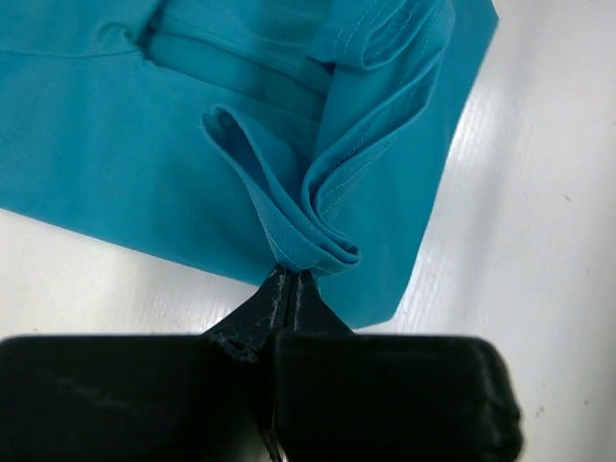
I want to know how far the teal-blue shirt seen at (96,144) is from the camera. Don't guess: give "missing" if it isn't shown. Answer: I'd estimate 23.1cm.
If you stretched a string from the point at (565,34) straight to the point at (19,38), how long would it be? Answer: My estimate is 36.4cm.
What's the distance from my viewpoint to the point at (284,89)? Answer: 24.1cm from the camera.
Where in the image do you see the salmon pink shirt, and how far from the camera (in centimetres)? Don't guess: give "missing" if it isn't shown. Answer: missing
